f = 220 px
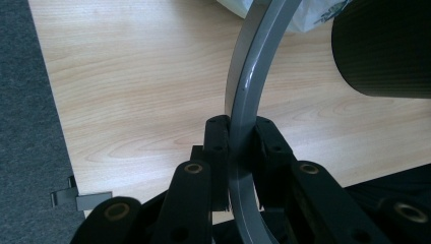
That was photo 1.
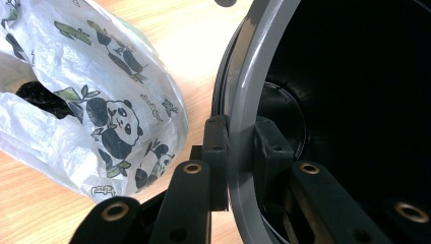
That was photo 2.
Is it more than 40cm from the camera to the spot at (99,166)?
no
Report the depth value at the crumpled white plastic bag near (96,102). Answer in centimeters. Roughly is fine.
Close to 18cm.
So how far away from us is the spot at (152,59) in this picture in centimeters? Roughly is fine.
Around 30cm.
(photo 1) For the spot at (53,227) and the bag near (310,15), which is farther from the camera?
Looks like the spot at (53,227).
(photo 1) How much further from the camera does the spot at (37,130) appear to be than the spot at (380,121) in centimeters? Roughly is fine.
Estimated 43cm.
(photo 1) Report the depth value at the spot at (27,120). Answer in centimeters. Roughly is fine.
The spot at (27,120) sits about 81cm away.
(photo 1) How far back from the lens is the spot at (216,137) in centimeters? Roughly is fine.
Approximately 9cm.
